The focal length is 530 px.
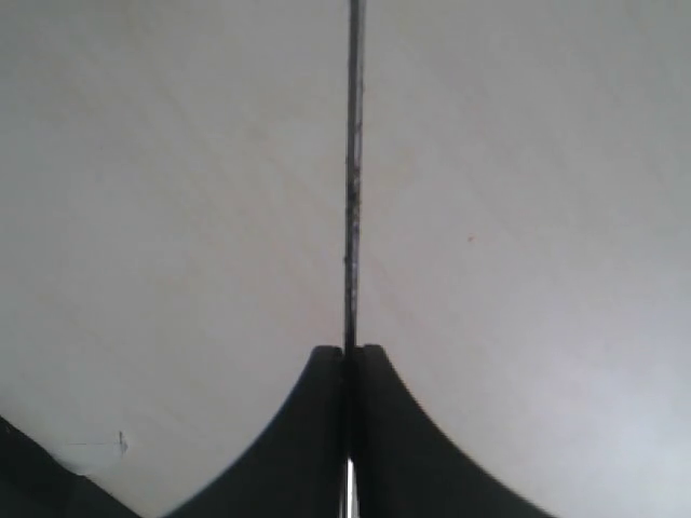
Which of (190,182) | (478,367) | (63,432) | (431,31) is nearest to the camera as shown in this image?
(431,31)

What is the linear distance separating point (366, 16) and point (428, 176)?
6.4 cm

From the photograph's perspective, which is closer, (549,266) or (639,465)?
(549,266)

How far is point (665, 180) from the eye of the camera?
21.0 centimetres

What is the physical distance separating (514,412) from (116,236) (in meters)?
0.20

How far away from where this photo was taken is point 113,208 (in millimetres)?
221

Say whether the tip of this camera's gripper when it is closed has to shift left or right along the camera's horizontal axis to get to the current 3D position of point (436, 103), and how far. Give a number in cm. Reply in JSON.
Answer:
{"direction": "right", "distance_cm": 3.3}

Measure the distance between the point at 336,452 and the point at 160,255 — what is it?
17.2 centimetres

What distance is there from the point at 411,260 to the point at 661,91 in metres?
0.11

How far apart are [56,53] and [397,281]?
0.520ft

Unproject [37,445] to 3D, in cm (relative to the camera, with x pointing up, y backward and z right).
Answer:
(-10.5, -27.3, -15.6)

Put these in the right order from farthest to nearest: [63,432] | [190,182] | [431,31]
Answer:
[63,432], [190,182], [431,31]

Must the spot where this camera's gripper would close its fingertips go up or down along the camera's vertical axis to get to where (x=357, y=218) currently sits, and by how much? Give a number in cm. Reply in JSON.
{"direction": "up", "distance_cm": 4.2}

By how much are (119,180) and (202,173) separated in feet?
0.11

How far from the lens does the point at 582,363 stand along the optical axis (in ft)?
0.81

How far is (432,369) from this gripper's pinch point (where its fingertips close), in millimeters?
138

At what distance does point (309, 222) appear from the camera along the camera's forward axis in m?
0.22

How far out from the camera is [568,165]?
8.22 inches

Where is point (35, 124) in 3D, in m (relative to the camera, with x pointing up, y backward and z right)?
(0.044, -0.207, -0.119)

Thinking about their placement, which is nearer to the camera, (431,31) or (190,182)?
(431,31)

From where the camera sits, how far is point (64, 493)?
275 mm

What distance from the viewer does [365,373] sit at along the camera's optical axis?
0.10m

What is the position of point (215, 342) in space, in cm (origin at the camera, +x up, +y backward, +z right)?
(-4.8, -24.6, -5.9)

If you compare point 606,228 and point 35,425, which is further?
point 35,425

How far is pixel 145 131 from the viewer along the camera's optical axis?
8.17 inches

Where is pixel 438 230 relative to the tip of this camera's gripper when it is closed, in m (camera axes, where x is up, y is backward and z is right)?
(0.037, -0.101, 0.038)

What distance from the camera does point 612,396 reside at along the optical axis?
253mm
